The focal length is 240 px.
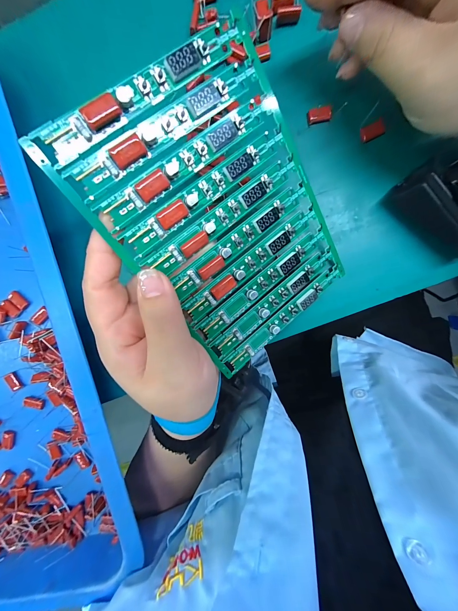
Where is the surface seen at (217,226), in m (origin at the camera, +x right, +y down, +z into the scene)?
(-0.007, -0.046, 0.143)

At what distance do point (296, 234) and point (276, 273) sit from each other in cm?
2.9

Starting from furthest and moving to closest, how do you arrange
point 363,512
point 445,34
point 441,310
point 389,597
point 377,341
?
point 441,310, point 377,341, point 363,512, point 389,597, point 445,34

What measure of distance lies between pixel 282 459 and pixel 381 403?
9.2 cm

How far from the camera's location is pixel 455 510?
0.131 metres

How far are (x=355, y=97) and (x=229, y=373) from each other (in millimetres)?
213

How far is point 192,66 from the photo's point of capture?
115 millimetres

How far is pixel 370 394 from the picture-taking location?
0.674ft

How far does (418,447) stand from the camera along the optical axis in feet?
0.513

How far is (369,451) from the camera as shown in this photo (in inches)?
6.91

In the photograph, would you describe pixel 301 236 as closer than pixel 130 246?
No

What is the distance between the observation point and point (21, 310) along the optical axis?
203 millimetres

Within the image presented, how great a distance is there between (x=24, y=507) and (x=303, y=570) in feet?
0.804

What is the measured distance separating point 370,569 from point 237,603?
0.248 feet

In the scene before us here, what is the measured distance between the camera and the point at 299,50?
0.173 metres

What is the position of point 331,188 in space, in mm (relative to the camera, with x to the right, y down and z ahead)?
(79, -89, 187)

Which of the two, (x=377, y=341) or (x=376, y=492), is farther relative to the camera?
(x=377, y=341)

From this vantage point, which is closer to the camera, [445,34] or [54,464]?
[445,34]

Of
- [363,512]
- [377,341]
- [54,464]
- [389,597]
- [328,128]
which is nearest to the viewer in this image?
[389,597]

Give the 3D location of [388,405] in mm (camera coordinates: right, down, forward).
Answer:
(124, 78, 190)

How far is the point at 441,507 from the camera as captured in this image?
0.136 m

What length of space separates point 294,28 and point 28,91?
201mm

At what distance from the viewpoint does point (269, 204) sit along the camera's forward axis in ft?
0.497
